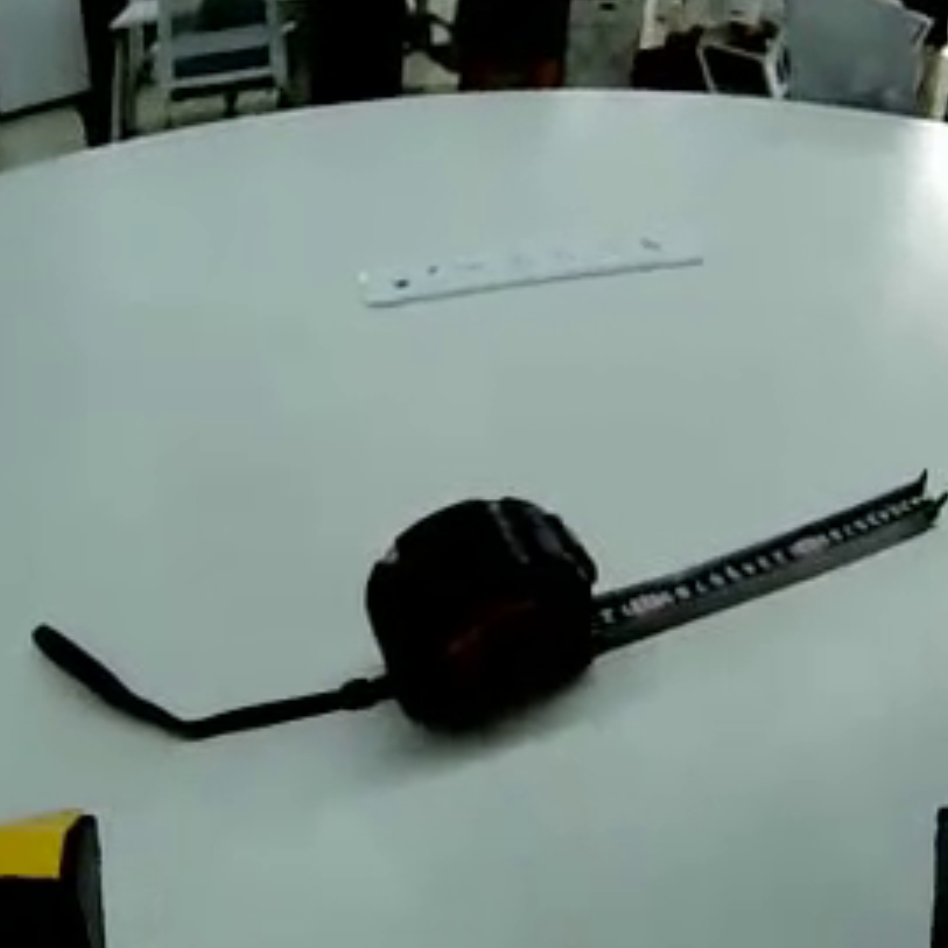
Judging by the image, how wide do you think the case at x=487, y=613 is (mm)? 88mm
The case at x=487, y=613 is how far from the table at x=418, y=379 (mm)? 230mm
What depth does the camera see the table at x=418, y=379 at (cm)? 45.4cm
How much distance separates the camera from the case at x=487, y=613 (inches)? 10.1in
